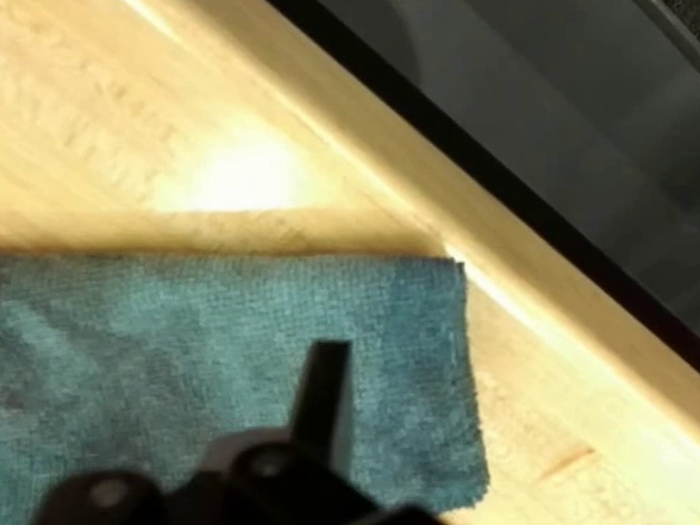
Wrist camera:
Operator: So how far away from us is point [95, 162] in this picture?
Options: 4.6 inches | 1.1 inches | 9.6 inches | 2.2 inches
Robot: 9.6 inches
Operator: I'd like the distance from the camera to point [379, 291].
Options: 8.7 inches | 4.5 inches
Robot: 8.7 inches
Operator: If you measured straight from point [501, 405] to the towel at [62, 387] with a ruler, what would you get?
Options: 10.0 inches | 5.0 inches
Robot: 5.0 inches
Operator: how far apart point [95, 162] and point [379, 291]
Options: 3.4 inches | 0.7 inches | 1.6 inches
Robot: 3.4 inches
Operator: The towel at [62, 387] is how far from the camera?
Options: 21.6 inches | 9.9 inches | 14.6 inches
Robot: 9.9 inches
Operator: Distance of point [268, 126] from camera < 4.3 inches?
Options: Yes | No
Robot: No
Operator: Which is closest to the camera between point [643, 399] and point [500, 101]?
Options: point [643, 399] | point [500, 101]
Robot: point [643, 399]
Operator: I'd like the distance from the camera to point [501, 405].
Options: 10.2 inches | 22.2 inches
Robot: 10.2 inches
